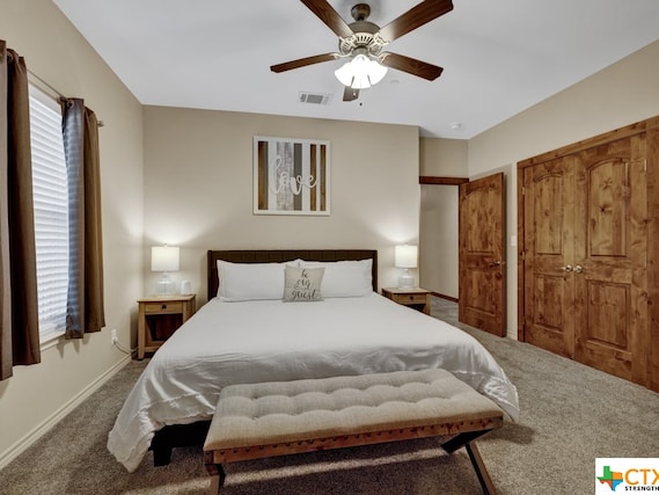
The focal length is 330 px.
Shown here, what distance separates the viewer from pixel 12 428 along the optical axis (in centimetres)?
182

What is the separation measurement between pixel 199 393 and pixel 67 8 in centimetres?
270

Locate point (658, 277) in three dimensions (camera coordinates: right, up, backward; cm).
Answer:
(256, -23, -253)

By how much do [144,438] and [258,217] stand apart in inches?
109

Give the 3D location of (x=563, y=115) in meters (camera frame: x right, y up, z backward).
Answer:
(2.43, 1.37, -3.40)

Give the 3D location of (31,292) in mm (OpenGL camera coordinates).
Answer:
(-1600, -243, -1796)

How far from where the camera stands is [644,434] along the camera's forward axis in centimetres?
200

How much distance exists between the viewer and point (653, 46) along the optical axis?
262cm

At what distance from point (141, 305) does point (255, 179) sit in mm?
1845

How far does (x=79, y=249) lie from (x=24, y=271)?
1.84ft

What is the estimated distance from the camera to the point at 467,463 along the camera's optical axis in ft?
5.74

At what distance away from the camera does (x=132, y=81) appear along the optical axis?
3.27 meters

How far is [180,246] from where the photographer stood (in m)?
3.90

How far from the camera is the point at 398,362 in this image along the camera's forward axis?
1937 mm

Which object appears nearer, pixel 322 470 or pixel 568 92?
pixel 322 470

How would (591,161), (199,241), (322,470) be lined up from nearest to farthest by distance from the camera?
1. (322,470)
2. (591,161)
3. (199,241)

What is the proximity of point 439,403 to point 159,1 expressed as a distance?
2910 mm

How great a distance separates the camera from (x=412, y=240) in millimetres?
4416

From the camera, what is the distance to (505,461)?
5.76ft

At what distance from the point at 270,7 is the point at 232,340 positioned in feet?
7.17

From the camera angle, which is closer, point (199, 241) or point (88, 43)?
point (88, 43)

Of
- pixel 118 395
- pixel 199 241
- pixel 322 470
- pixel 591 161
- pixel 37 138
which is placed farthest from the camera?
pixel 199 241
